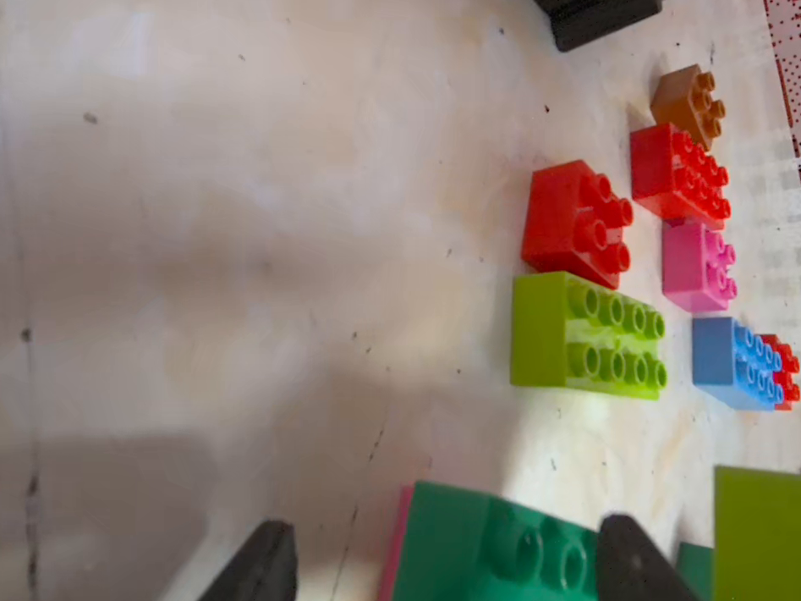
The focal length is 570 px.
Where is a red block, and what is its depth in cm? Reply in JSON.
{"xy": [578, 217], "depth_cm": 18.2}
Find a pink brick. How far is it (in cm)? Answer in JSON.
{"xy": [697, 256], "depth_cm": 26.3}
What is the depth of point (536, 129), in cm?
20.6
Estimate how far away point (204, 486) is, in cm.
10.4
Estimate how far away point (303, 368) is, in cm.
12.2
